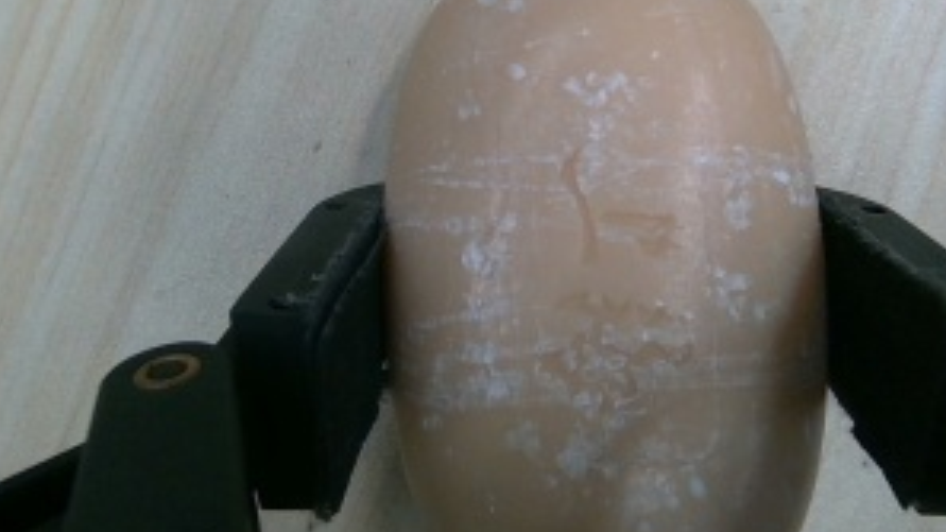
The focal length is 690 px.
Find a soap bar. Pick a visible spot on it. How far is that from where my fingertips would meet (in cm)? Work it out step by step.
Where the fingertips would meet: at (594, 237), depth ≈ 11.4 cm
Soap bar: at (606, 329), depth ≈ 7.0 cm
Ahead = object depth - fingertip depth = 7.0 - 11.4 = -4.4 cm
Right of the fingertips ≈ -0.2 cm
Down from the fingertips ≈ 0.7 cm
Straight-line distance = sqrt(ahead^2 + right^2 + down^2) = sqrt((-4.4)^2 + (-0.2)^2 + 0.7^2) = 4.5 cm
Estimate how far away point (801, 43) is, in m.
0.11
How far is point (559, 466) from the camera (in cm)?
6.9
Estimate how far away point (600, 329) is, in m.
0.07
